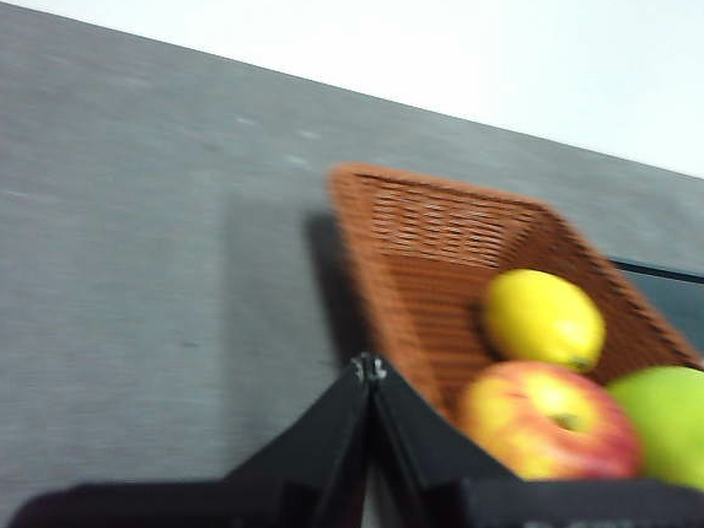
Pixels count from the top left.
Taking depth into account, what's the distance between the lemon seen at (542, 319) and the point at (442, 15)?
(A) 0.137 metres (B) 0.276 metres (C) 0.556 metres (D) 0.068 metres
C
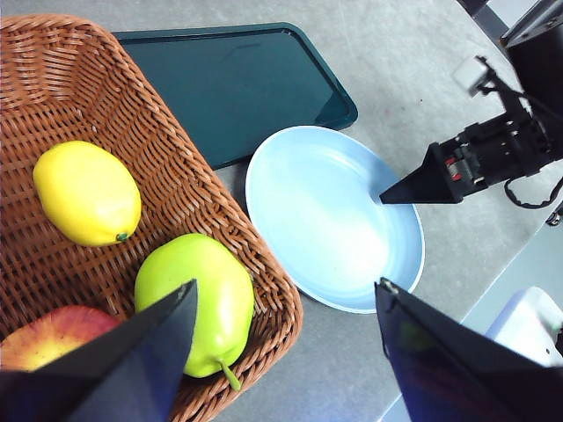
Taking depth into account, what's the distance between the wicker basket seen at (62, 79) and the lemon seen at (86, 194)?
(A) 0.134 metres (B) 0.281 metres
A
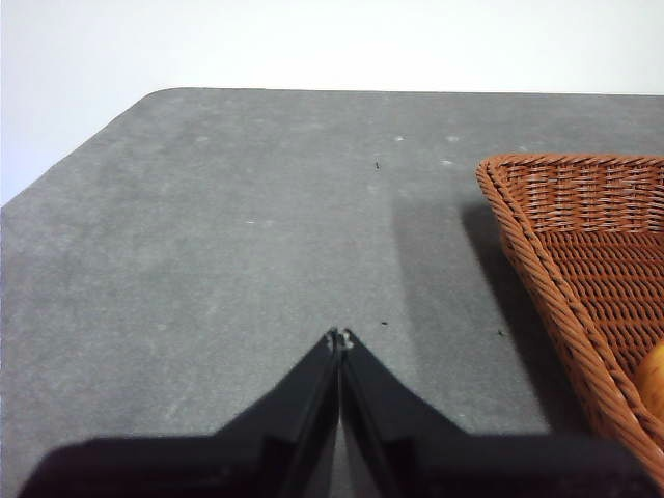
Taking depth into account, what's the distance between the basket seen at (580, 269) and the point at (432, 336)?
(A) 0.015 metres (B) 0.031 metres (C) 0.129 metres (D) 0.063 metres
C
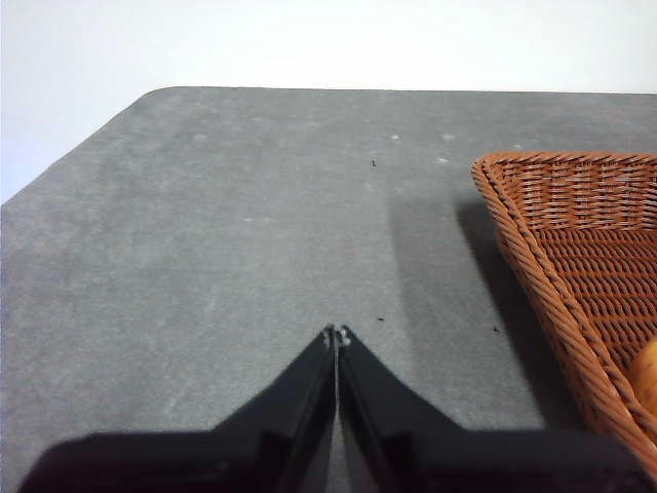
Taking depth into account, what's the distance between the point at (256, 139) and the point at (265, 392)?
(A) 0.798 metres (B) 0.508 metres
B
